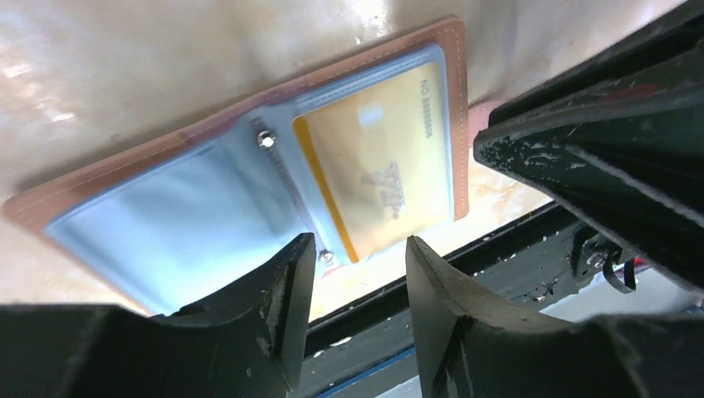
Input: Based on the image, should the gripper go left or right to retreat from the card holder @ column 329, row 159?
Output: right
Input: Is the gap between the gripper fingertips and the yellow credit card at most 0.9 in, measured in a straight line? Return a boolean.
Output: false
